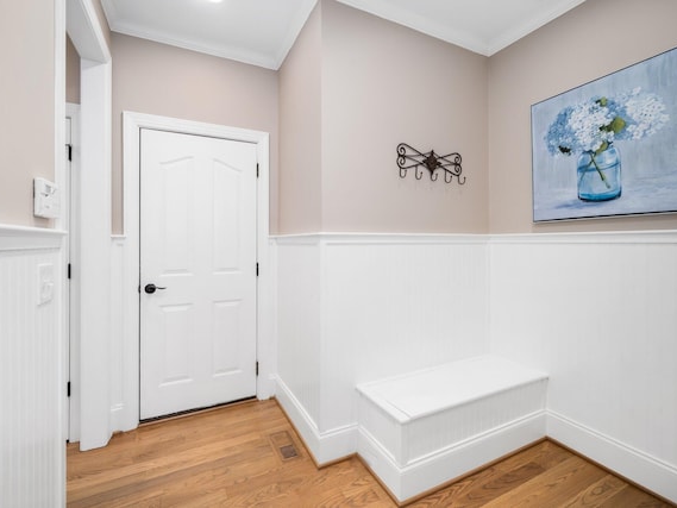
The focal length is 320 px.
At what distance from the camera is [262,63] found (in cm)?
242

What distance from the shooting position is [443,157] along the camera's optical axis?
218 cm

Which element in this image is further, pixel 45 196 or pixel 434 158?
pixel 434 158

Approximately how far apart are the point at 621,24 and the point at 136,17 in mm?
2757

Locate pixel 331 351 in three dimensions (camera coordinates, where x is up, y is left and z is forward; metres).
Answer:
(-0.55, 0.04, 1.83)

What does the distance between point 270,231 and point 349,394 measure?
131 cm

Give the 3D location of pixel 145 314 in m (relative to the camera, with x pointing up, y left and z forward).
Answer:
(-0.40, 1.28, 2.11)

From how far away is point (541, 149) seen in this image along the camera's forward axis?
206 cm

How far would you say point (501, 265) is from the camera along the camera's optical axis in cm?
233

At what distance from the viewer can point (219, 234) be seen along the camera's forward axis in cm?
231

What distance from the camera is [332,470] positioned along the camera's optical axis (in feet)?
5.70

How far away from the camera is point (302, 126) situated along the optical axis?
2.05m

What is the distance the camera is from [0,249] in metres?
0.75

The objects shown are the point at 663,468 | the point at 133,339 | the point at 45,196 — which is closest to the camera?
the point at 45,196

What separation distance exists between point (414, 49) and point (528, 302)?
181 centimetres

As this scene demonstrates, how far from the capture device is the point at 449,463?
167cm

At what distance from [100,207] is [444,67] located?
2351 mm

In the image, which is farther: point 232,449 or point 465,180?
point 465,180

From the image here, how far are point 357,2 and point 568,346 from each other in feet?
7.78

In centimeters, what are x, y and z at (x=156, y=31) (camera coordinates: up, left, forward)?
(146, 120, 209)

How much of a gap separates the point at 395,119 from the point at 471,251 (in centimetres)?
105

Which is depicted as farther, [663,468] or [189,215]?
[189,215]

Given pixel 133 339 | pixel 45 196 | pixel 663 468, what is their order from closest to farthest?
1. pixel 45 196
2. pixel 663 468
3. pixel 133 339
